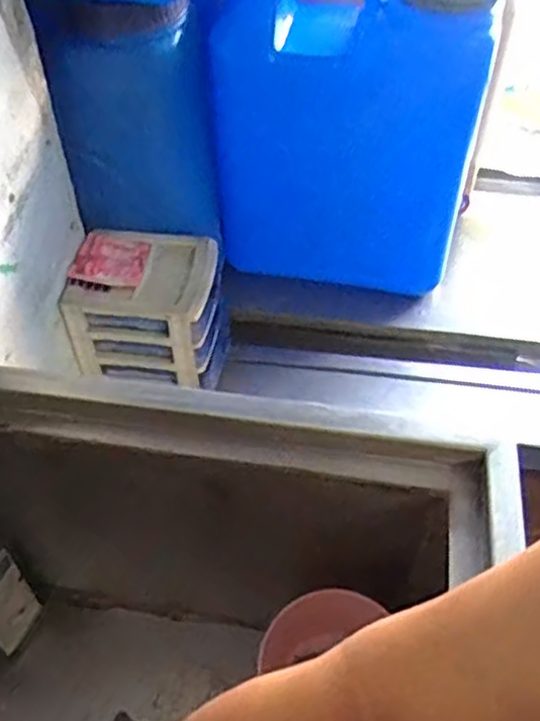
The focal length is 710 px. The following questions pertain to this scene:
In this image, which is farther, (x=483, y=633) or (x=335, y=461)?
(x=335, y=461)

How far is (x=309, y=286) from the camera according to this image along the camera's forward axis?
1.062 m

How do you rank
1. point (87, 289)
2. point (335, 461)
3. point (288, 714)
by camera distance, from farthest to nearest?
point (87, 289)
point (335, 461)
point (288, 714)

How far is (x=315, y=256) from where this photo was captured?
1035 millimetres

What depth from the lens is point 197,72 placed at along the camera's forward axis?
833mm

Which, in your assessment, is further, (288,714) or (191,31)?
(191,31)

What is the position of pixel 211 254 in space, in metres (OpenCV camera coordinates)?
(-0.073, -0.134, 0.884)

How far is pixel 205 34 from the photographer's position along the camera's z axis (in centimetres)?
81.1

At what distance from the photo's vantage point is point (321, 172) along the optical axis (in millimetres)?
964

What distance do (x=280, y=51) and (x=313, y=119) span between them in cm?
10.8

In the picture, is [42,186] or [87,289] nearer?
[42,186]

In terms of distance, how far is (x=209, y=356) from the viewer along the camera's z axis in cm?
90.5

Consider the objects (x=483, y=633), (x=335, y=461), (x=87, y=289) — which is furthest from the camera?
(x=87, y=289)

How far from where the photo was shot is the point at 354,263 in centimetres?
104.0

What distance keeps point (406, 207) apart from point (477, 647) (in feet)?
2.601

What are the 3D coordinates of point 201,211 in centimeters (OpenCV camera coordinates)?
(-9.4, -20.5, 96.3)

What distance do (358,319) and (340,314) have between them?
28 mm

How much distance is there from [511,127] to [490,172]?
14.6cm

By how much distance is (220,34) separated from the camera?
2.666 ft

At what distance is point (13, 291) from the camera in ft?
2.348

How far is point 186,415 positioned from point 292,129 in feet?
1.521

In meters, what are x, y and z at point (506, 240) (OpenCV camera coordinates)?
(0.448, -0.228, 1.325)

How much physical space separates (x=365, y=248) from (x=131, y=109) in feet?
1.270
